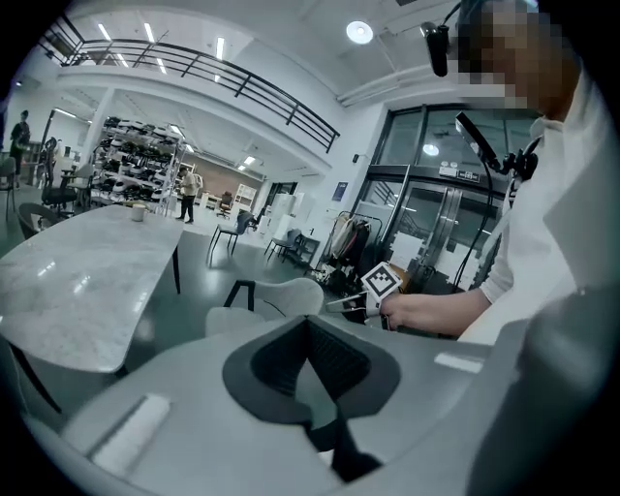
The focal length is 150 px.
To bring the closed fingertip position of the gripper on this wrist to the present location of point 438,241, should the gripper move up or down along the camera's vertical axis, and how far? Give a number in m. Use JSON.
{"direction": "up", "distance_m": 0.120}

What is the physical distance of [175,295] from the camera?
105.8cm

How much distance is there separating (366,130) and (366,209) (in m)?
1.92

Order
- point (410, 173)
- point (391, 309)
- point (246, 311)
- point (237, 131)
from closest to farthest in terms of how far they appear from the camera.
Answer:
point (391, 309) → point (246, 311) → point (410, 173) → point (237, 131)

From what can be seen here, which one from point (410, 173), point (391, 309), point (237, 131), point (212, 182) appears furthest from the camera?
point (212, 182)

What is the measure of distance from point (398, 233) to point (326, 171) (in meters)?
2.29

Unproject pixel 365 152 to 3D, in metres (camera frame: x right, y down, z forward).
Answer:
(1.221, -1.962, 2.631)

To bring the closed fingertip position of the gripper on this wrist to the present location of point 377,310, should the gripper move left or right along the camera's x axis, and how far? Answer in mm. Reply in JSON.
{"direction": "right", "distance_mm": 142}

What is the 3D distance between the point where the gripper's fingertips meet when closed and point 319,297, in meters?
0.62

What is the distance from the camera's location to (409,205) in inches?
83.07

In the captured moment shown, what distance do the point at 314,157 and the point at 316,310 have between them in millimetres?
3407

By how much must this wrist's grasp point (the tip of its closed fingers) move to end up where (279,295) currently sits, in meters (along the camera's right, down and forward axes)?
(-0.173, 0.244, 0.733)

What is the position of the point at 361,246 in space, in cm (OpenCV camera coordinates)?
(85.1, 0.2, 219.6)

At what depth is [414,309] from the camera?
26.3 centimetres

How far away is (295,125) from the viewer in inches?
110.23

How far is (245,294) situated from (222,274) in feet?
1.51

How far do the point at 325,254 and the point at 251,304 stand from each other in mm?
2258

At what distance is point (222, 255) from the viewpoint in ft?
7.47

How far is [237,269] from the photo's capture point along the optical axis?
6.796ft

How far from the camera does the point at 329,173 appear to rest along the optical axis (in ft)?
11.02

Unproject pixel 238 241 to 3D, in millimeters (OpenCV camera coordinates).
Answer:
(-1617, -112, 3281)

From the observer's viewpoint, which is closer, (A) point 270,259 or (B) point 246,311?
(B) point 246,311

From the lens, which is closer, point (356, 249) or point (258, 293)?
point (258, 293)

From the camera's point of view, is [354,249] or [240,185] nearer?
[354,249]

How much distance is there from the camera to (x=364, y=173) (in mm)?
2814

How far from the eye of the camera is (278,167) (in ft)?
14.45

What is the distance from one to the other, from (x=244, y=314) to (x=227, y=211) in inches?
187.41
